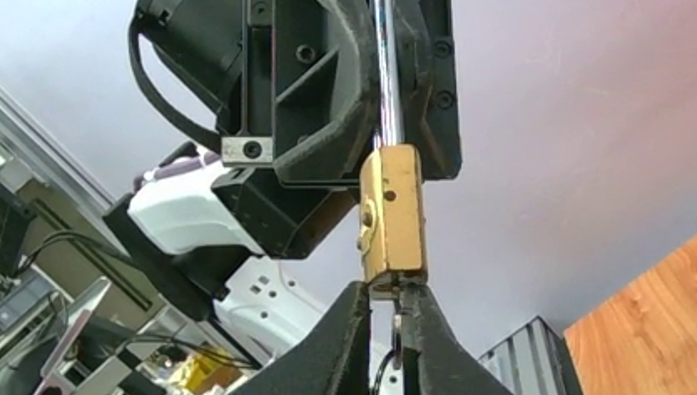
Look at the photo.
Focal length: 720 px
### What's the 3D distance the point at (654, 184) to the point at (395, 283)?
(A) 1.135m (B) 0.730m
(B) 0.730m

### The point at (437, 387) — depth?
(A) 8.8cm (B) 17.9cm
(A) 8.8cm

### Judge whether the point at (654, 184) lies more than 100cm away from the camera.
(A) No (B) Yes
(A) No

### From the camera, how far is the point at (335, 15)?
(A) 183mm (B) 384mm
(A) 183mm

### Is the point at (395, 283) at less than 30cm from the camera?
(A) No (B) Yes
(B) Yes

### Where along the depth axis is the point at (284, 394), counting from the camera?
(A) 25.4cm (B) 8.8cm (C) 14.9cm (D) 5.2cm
(B) 8.8cm

